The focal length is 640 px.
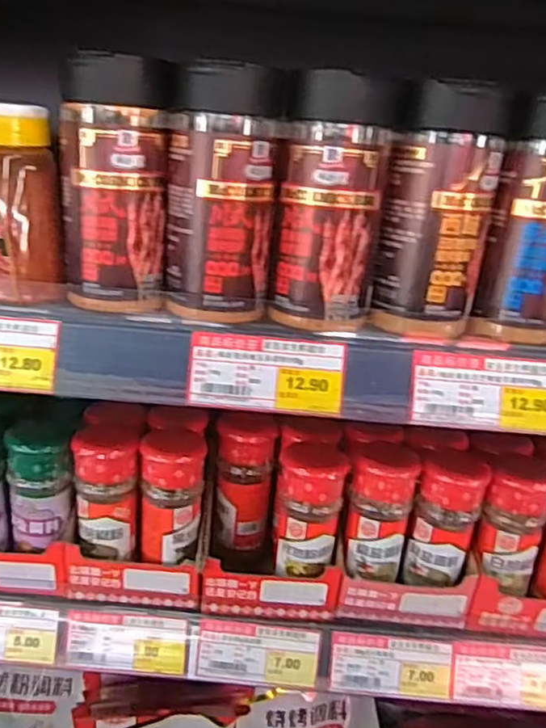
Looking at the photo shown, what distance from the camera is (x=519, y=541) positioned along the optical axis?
407 millimetres

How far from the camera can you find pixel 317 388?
0.33 m

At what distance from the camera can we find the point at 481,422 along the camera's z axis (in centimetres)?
33.3

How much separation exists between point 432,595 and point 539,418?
0.492 feet

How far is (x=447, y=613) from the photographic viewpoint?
0.42m

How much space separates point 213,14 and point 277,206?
1.458 feet

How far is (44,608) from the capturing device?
1.332 feet

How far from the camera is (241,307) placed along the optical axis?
1.103 ft

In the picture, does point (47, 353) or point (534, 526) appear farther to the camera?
point (534, 526)

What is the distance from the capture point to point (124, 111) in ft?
1.05

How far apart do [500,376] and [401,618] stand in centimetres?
18.2

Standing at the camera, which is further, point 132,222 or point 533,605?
point 533,605

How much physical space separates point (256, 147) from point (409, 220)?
0.278 feet

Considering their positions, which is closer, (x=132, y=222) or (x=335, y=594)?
(x=132, y=222)

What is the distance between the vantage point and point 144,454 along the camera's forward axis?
38.6cm

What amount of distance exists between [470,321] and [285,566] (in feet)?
0.62

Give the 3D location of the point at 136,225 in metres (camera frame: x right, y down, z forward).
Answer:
(-0.069, -0.069, 0.327)

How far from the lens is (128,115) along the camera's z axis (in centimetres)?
32.1

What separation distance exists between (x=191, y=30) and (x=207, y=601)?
0.58m

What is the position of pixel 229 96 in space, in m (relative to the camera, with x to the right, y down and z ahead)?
(-0.021, -0.124, 0.311)

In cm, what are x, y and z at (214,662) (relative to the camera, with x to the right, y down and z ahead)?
(-3.8, 19.5, 40.5)
